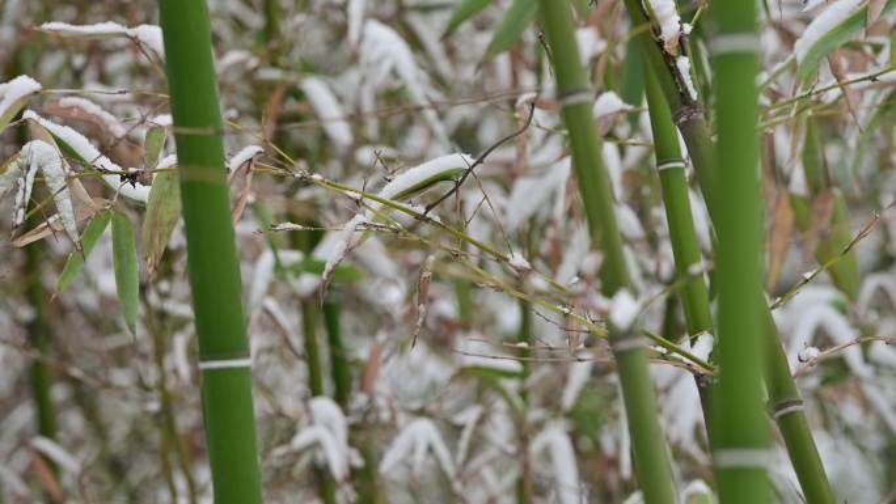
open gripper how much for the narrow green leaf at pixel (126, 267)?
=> 1.5 cm
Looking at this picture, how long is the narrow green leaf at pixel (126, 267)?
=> 8.0 cm
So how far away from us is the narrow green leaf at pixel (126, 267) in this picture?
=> 112.4 cm
